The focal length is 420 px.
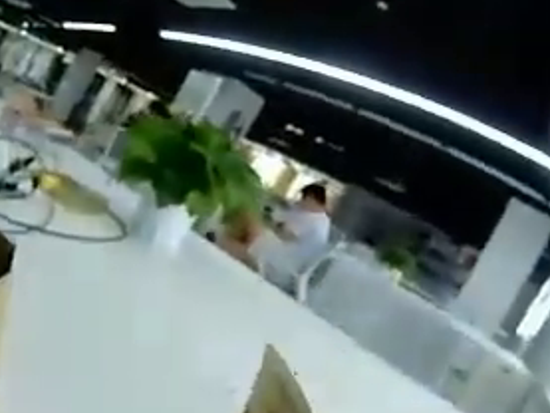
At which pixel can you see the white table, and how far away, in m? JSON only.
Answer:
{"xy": [114, 374], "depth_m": 0.398}

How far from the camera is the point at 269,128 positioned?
5726 millimetres

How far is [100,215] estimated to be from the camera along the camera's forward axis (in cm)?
98.9

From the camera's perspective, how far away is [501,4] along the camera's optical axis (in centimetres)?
244.3

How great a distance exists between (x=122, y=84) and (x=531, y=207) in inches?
222.68

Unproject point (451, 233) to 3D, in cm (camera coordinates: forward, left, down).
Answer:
(503.2, -222.6, 27.6)

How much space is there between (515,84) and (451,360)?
2991mm

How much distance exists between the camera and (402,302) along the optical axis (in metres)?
1.17

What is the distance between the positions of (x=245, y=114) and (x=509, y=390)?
4.72m

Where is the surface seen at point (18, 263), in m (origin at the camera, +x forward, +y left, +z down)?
(0.526, 0.371, 0.057)

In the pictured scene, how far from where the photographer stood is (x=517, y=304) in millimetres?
4602

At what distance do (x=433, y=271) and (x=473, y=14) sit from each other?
10.915ft

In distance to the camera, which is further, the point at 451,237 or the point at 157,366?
the point at 451,237

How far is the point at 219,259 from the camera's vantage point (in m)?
1.19

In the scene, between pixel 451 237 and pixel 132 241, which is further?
pixel 451 237

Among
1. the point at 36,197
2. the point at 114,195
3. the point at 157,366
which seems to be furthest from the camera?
the point at 114,195

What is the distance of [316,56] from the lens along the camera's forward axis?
4511mm

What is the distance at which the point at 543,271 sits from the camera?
4592 mm
